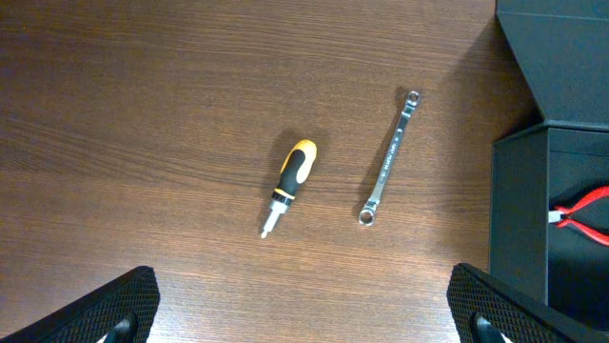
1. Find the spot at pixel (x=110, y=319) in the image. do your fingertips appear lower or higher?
Higher
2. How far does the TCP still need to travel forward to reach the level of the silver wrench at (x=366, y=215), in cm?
Roughly 22.7 cm
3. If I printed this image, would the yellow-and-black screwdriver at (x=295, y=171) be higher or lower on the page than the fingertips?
Higher
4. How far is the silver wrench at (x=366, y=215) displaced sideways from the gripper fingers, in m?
0.071 m to the right
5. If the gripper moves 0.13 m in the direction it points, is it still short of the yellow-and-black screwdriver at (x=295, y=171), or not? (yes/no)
Yes
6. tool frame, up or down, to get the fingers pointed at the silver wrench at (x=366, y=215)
Down
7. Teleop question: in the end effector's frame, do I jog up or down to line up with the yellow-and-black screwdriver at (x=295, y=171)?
Down
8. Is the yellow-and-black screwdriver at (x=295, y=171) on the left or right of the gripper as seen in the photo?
Left
